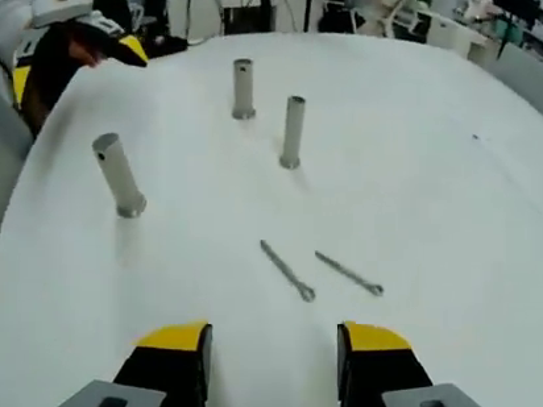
Q1. Need to know if pixel [244, 106] is further from the camera than pixel [374, 185].
A1. yes

Q2. Pixel [285, 202] or pixel [171, 320]: which one is farther away from the camera?
A2. pixel [285, 202]

Q3. Of the two, pixel [85, 294] and pixel [82, 192], which is closest to the camera?
A3. pixel [85, 294]

Q4. Looking at this photo, what's the depth of pixel [157, 243]? [cm] Roughly is fine. Just the number.
A4. 18

